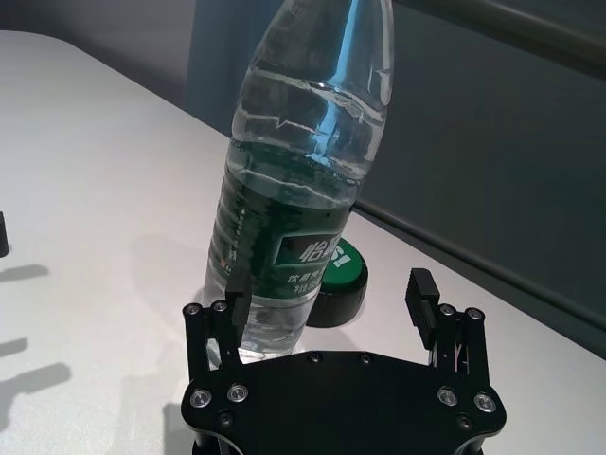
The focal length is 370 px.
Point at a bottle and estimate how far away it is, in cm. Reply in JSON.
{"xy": [294, 190], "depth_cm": 15.0}
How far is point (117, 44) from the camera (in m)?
0.591
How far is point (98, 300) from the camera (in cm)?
22.9
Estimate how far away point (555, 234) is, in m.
0.725
